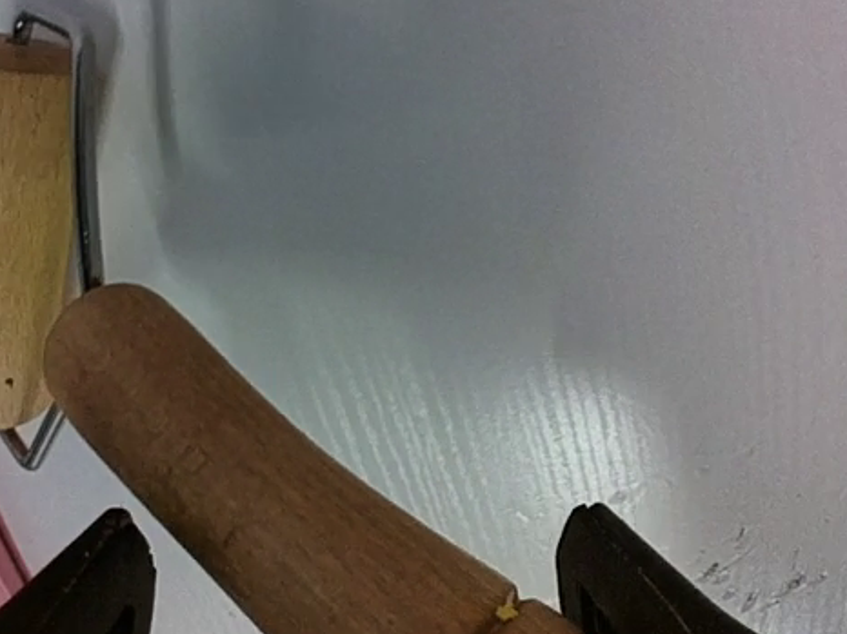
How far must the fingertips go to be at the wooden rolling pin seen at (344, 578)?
Measured from the fingertips, the wooden rolling pin seen at (344, 578) is 19 mm away.
